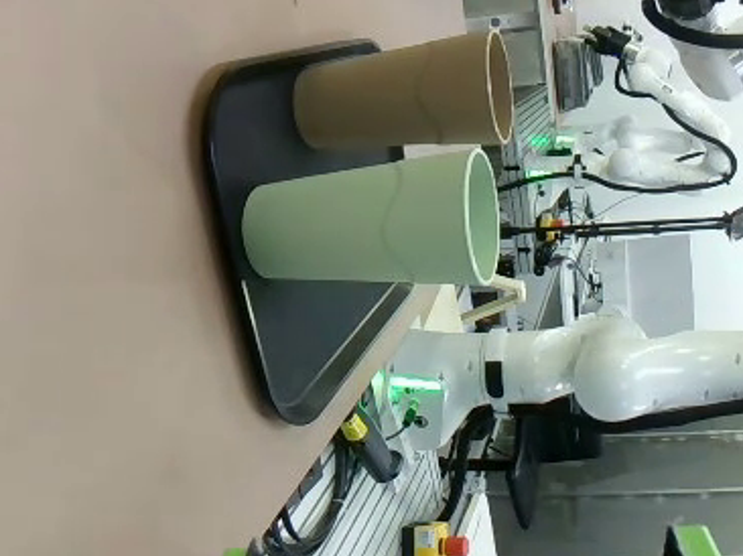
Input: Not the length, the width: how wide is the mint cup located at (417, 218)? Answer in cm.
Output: 6.9
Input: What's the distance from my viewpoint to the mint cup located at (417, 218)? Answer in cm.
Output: 41.6
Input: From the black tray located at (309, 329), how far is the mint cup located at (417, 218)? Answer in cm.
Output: 21.9
